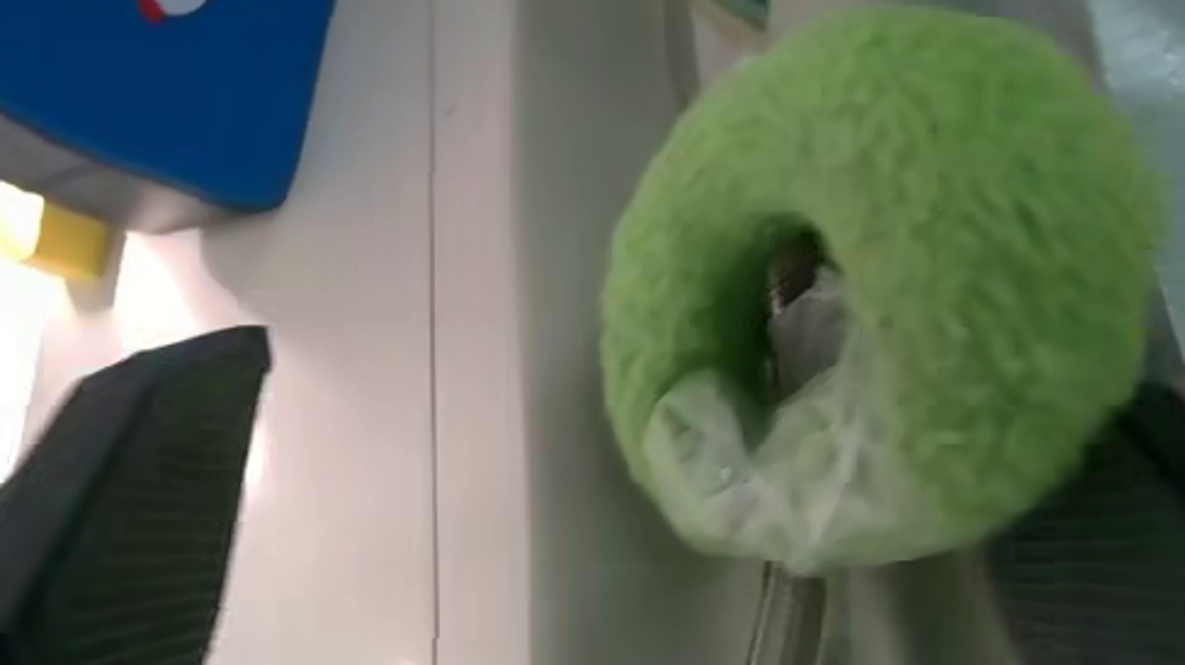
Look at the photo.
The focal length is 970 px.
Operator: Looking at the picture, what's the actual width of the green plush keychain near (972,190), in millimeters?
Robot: 43 millimetres
